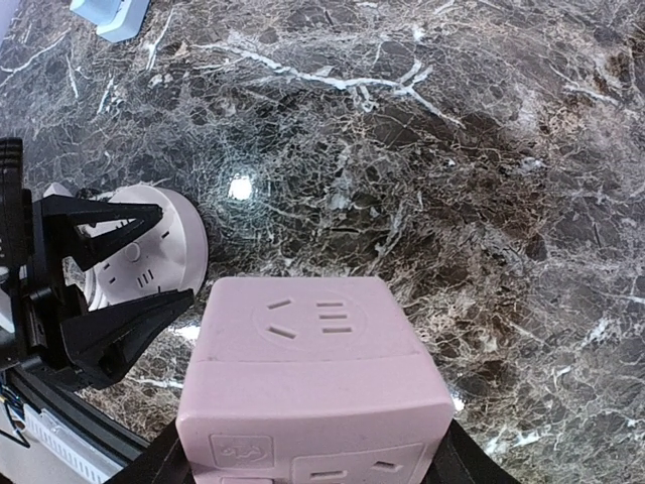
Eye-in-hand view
[request] Let me check the distance from the surface at (574, 93) to the surface at (34, 298).
[reply] 36.0 centimetres.
[request] Would you say the surface at (488, 343) or the surface at (62, 430) is farther from the camera?
[reply] The surface at (62, 430).
[request] From the camera, how far is the surface at (185, 16)?
[reply] 26.1 centimetres.
[request] Distance of the surface at (465, 202) from the lens?
[reply] 20.3 centimetres.
[request] Which is nearer to us in this shot, the surface at (539, 342) or the surface at (34, 298)?
[reply] The surface at (34, 298).
[request] Range to the surface at (574, 93)?
[reply] 18.0 centimetres.
